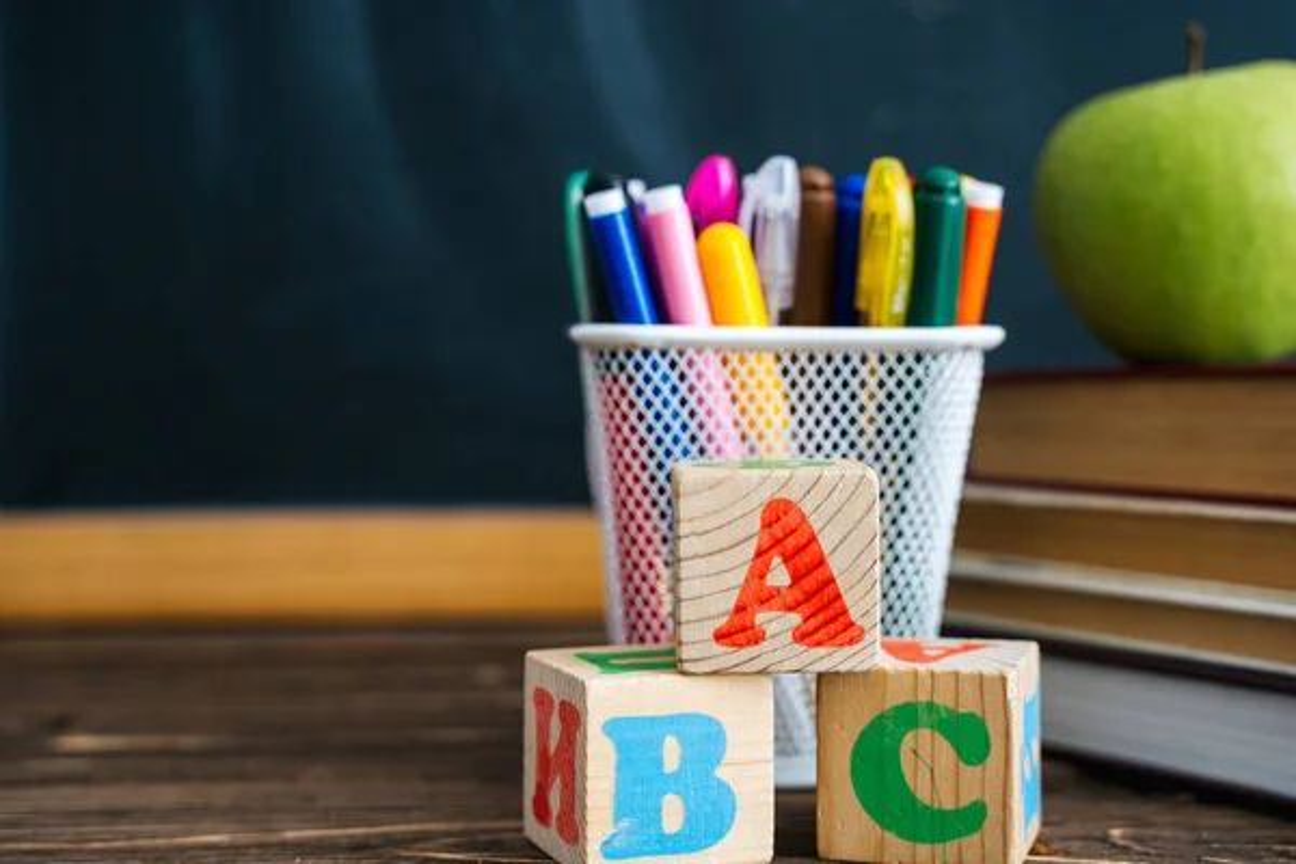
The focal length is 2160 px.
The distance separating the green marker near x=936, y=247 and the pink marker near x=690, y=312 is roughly 55 millimetres.
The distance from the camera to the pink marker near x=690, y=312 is 469 millimetres.
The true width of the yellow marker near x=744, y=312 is 11 millimetres.
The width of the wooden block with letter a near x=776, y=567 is 41 millimetres.
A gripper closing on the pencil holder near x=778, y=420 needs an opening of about 84 millimetres.
